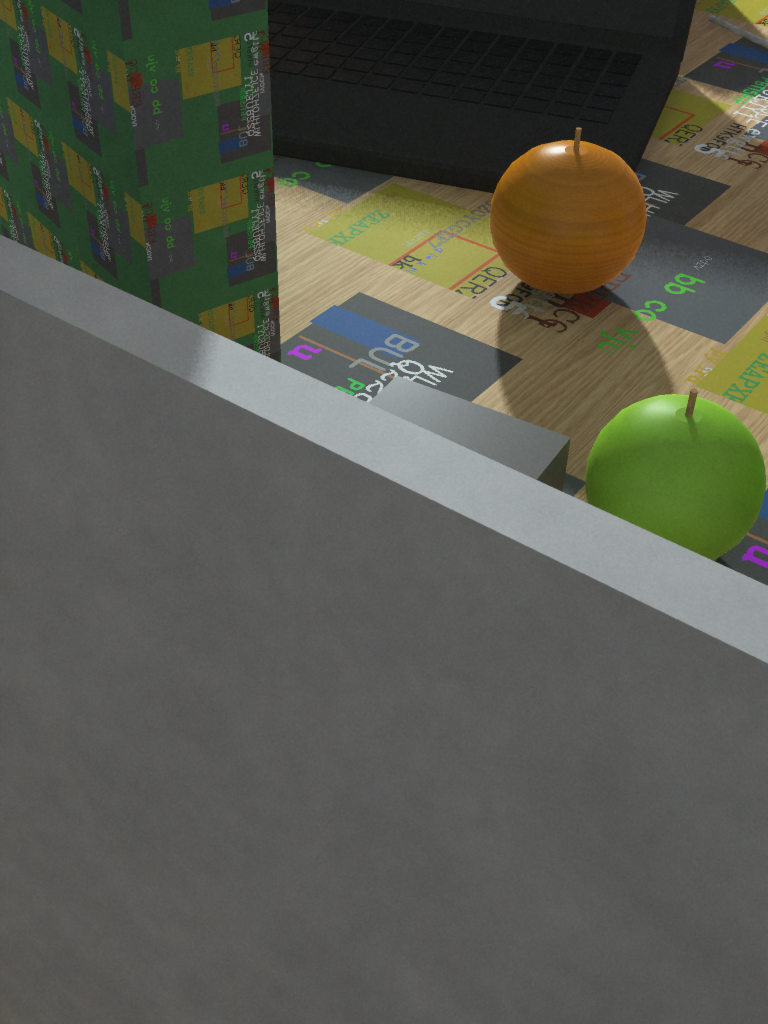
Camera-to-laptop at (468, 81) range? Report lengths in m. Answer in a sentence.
The laptop at (468, 81) sits 0.755 meters from the camera.

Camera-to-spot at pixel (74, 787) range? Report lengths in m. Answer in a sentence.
The spot at pixel (74, 787) sits 0.493 meters from the camera.

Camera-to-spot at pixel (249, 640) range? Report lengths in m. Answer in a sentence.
The spot at pixel (249, 640) sits 0.351 meters from the camera.

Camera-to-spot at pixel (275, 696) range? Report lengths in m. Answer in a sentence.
The spot at pixel (275, 696) sits 0.359 meters from the camera.

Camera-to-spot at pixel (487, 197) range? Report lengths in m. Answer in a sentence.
The spot at pixel (487, 197) sits 0.669 meters from the camera.

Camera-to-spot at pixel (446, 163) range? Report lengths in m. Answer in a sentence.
The spot at pixel (446, 163) sits 0.672 meters from the camera.

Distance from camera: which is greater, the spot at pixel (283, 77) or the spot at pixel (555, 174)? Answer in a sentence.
Looking at the spot at pixel (283, 77) and the spot at pixel (555, 174), the one further back is the spot at pixel (283, 77).

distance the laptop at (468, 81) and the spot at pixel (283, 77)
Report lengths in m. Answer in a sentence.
From the laptop at (468, 81) to the spot at pixel (283, 77) it is 0.112 meters.

